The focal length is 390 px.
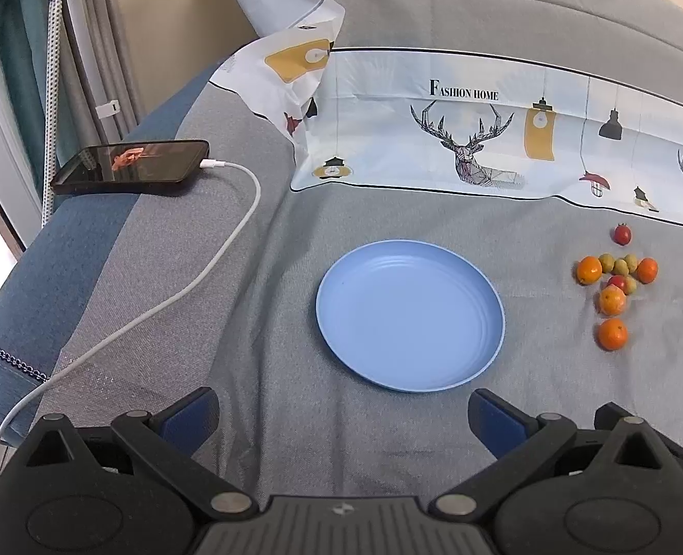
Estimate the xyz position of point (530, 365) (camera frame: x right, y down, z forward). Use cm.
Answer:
(19.8, 9.0, 35.8)

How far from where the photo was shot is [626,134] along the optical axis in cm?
57.5

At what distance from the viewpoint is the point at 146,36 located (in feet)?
2.364

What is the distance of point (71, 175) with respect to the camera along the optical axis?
0.980 ft

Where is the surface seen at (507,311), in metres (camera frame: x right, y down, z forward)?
(0.191, 0.037, 0.409)

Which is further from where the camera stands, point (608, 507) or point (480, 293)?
point (480, 293)

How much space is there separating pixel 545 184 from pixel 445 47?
0.291m

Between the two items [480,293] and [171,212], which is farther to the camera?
[480,293]

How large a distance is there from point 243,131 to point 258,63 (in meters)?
0.172

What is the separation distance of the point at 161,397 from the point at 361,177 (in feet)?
1.541

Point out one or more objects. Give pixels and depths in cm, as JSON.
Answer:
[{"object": "grey bedspread", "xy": [264, 275], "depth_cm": 44.4}]

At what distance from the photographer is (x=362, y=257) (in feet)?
1.437

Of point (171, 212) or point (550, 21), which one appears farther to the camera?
point (550, 21)

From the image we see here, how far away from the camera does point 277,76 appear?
523mm

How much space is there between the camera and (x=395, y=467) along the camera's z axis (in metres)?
0.290

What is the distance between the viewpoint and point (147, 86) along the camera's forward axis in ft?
2.700

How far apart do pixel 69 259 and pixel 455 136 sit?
24.88 inches

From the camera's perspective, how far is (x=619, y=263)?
0.438 m
